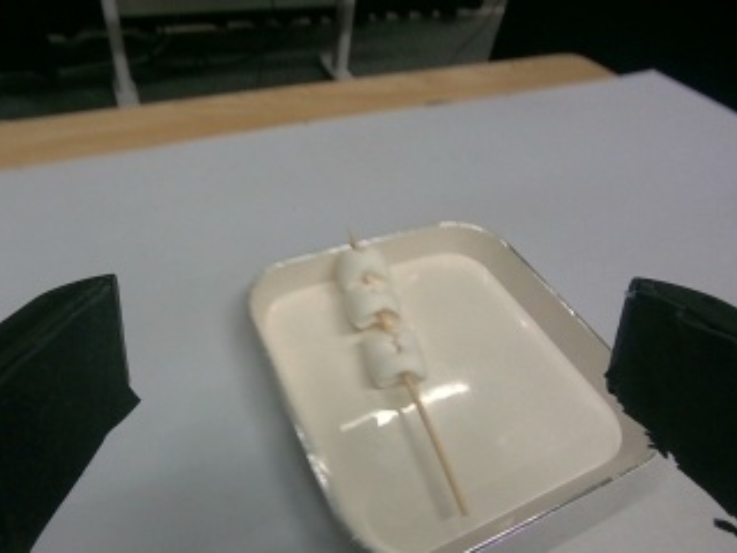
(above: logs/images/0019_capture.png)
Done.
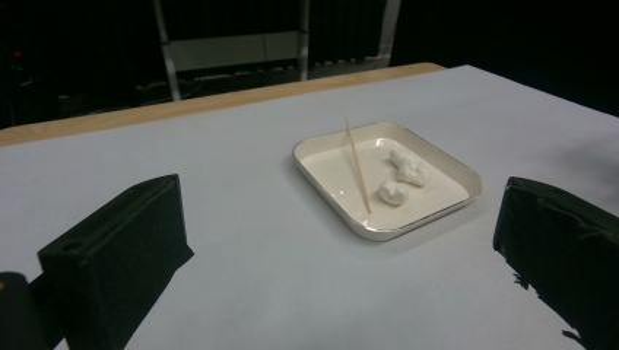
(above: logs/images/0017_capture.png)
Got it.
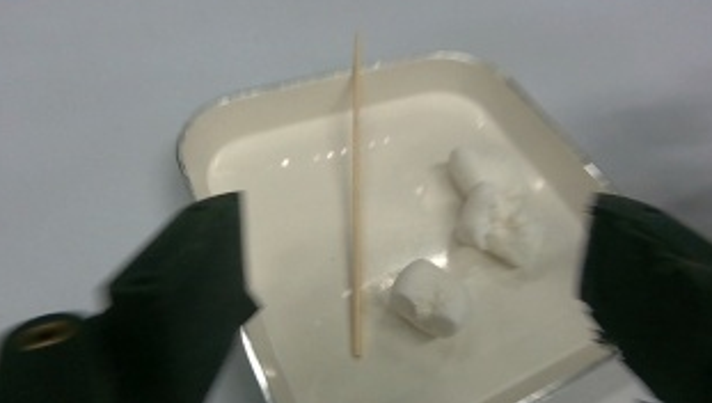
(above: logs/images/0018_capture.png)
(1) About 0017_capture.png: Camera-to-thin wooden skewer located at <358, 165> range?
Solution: 335 mm
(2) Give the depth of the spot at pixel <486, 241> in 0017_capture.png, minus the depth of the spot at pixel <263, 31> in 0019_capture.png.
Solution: -1697 mm
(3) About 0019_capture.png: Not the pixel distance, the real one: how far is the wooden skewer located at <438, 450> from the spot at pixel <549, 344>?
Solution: 94 mm
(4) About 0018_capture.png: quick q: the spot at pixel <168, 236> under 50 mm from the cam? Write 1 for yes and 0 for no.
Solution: 0
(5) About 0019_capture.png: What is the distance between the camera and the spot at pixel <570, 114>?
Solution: 451 mm
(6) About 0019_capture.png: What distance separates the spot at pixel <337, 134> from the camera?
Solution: 378 mm
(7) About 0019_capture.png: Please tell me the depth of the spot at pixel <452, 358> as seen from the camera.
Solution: 246 mm
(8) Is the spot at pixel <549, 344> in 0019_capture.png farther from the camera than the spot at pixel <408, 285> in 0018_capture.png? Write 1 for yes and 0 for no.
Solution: 1
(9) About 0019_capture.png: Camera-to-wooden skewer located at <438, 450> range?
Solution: 200 mm
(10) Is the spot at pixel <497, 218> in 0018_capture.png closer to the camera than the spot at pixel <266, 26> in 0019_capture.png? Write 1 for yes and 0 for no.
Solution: 1
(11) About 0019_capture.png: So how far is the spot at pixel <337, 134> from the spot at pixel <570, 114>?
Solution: 213 mm
